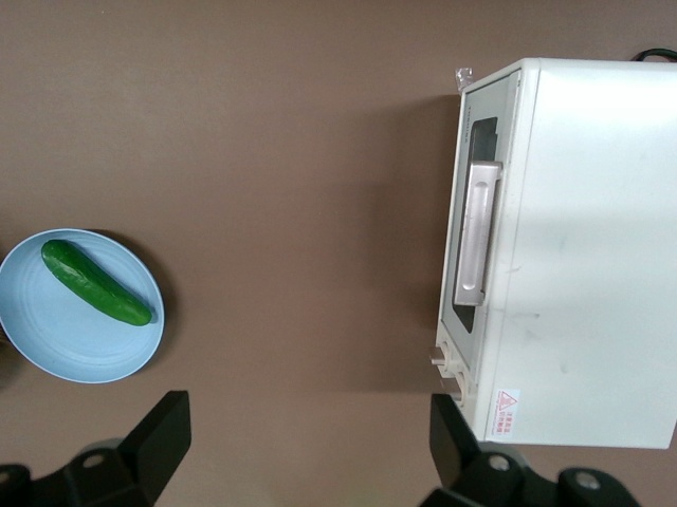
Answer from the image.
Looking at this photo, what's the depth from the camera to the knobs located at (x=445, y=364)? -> ~502 mm
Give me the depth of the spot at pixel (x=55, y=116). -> ~511 mm
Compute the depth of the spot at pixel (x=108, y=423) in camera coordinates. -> ~626 mm
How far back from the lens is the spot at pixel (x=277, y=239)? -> ~559 mm
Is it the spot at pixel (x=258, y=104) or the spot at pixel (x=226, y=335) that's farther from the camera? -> The spot at pixel (x=226, y=335)
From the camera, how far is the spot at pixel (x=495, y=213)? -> ~357 mm
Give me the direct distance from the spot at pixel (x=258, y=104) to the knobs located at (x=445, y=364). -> ~402 mm
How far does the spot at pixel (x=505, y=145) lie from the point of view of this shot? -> ~347 mm
